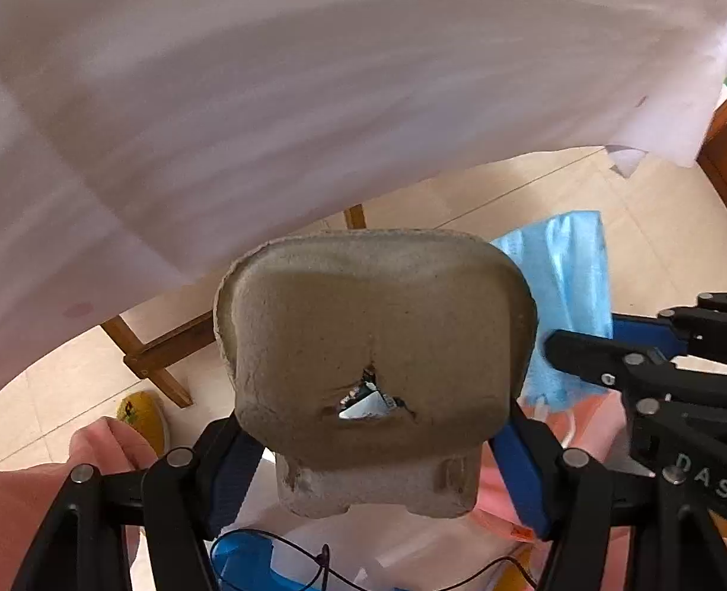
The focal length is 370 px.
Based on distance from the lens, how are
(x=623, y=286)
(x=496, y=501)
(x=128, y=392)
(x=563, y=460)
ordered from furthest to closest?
(x=623, y=286)
(x=128, y=392)
(x=496, y=501)
(x=563, y=460)

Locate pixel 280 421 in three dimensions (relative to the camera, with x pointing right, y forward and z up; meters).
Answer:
(-0.017, 0.072, -0.026)

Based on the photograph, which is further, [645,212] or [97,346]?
[645,212]

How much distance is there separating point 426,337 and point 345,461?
0.110ft

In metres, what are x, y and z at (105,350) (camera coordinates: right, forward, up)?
(-0.510, 0.582, -0.111)

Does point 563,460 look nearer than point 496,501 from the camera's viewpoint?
Yes

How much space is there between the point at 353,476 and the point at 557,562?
51 millimetres

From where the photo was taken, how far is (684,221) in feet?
2.70

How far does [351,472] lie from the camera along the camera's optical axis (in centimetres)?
7.9

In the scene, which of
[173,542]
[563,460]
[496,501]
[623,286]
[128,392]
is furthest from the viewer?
[623,286]

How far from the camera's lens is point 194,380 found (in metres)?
0.59

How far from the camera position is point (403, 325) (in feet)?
0.25

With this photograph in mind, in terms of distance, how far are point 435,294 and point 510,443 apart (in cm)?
4.7

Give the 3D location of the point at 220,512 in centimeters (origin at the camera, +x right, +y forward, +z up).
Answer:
(-3.4, 7.0, -5.1)

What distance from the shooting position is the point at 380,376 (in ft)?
0.24

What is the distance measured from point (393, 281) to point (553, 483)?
61mm

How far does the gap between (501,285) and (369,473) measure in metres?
0.05

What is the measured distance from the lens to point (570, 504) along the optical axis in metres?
0.06

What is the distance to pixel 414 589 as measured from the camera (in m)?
0.48

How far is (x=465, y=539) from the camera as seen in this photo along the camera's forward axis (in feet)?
1.70

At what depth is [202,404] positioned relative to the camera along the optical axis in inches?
22.93

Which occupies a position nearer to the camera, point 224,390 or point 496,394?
point 496,394
